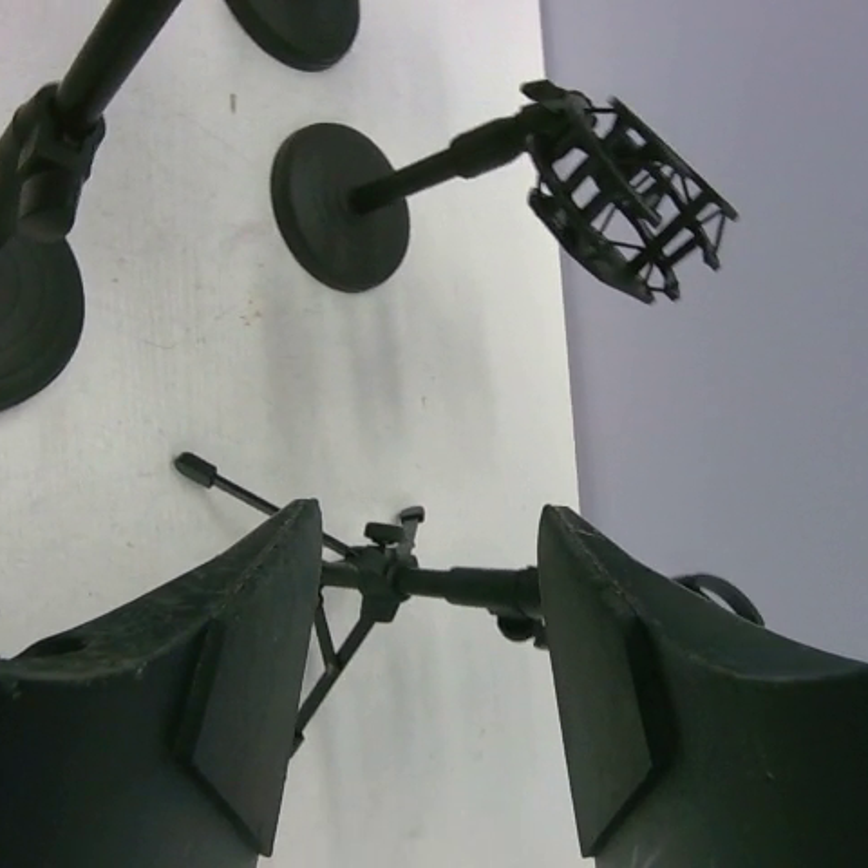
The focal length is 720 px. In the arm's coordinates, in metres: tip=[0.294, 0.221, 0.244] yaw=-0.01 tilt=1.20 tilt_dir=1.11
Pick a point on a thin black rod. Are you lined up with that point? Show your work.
Thin black rod: at (127, 28)
Spot straight below the gripper: (10, 520)
Gap right in the image ≈ -0.046 m, after correcting for the viewing angle (in raw pixels, the point is right of the landing spot)
Gap up in the image ≈ 0.115 m
Image right, in the arm's axes = (cos(yaw), sin(yaw)) = (cos(-0.01), sin(-0.01)) = (1.000, -0.010)
Image up, in the arm's axes = (-sin(yaw), cos(yaw)) = (0.010, 1.000)
Move = gap right × image right + gap up × image up = -0.046 × (1.000, -0.010) + 0.115 × (0.010, 1.000) = (-0.045, 0.115) m
Target = tip + move = (0.294, 0.221) + (-0.045, 0.115) = (0.249, 0.336) m
Length of the move = √((-0.045)² + 0.115²) = 0.123 m
Lined up (within 0.02 m)? 0.123 ≥ 0.02, so no
